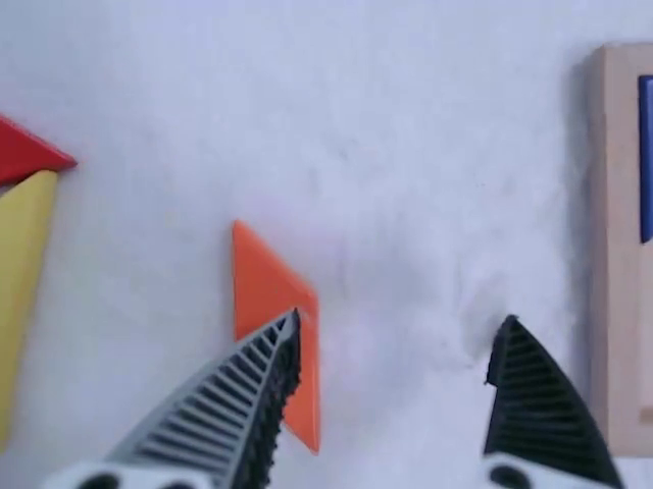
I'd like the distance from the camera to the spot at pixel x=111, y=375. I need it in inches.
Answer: about 5.9 inches
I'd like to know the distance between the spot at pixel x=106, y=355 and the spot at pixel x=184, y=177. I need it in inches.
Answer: about 2.5 inches
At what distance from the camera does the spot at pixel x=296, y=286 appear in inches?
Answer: about 5.6 inches
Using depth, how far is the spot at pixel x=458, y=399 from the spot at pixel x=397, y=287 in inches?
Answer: about 1.5 inches
